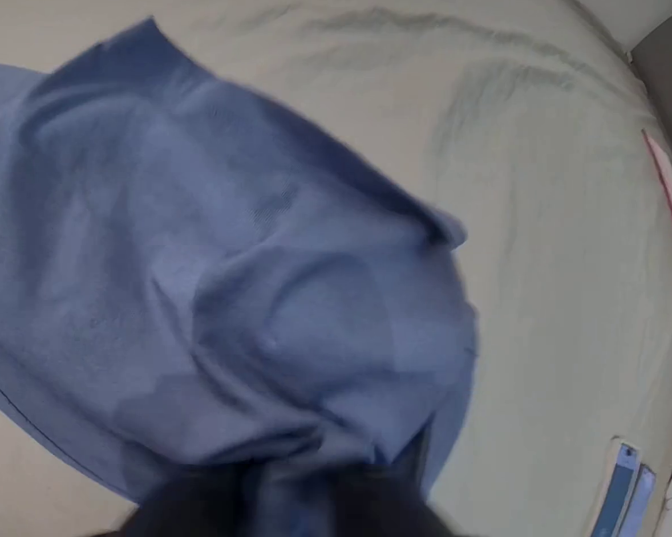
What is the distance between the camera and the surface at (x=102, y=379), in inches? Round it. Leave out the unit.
4
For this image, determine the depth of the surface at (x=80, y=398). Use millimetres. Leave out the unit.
85
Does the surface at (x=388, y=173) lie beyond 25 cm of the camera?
No.
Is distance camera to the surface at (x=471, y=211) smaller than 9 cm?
No.
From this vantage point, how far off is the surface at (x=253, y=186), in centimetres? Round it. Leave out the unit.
12
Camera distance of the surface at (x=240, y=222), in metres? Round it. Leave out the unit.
0.11
